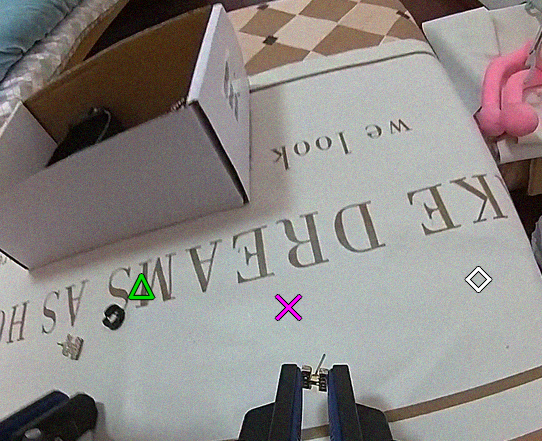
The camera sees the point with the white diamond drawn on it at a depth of 5.7 inches.
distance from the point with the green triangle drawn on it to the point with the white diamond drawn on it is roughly 6.6 inches
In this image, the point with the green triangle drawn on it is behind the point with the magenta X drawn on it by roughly 1.3 inches.
